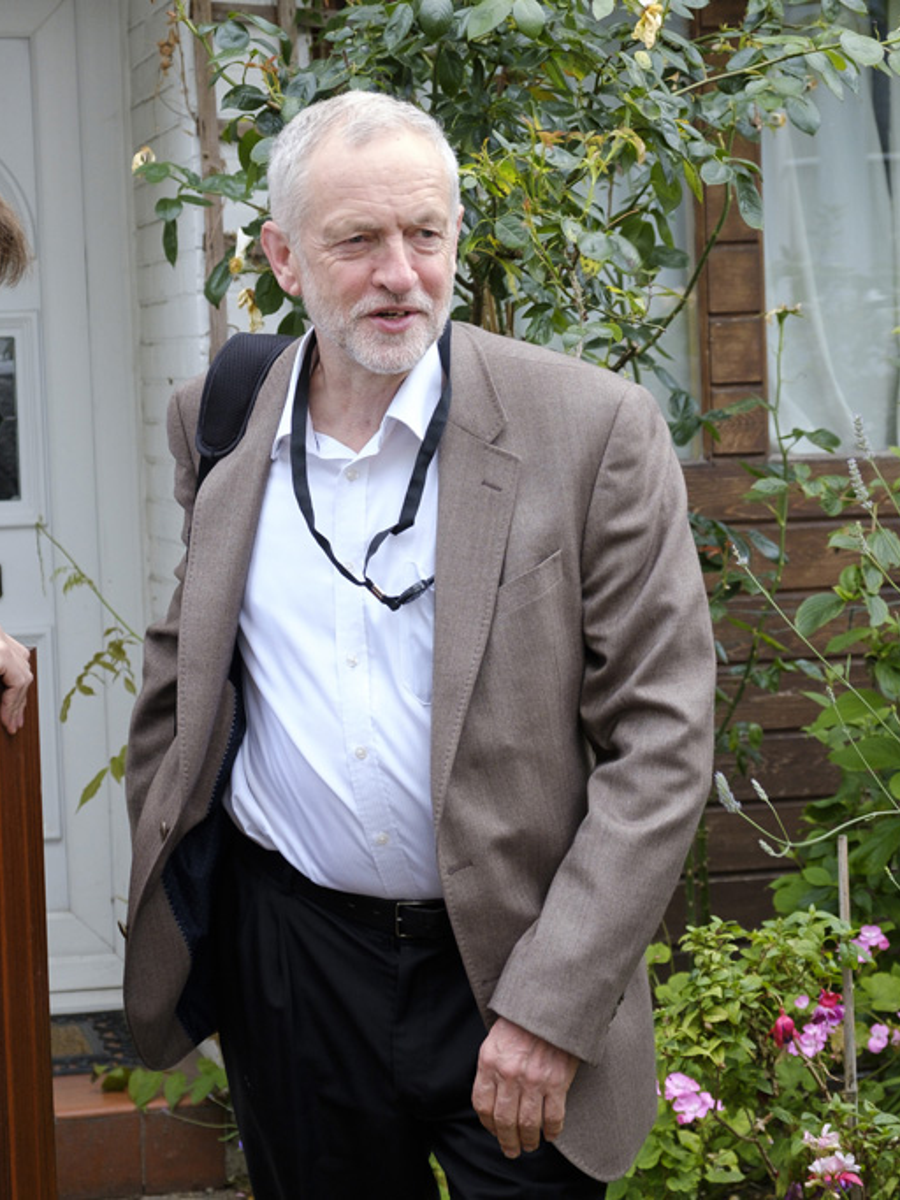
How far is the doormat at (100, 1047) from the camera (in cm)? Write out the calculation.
Endpoints: (51, 1049), (135, 1049)
Actual size ≈ 20.1 cm
Size in the image = 135 - 51 = 84 px
Focal length ≈ 1740 px
Depth = focal length × actual size / size in the image = 1740 × 20.1 / 84 = 416.4 cm
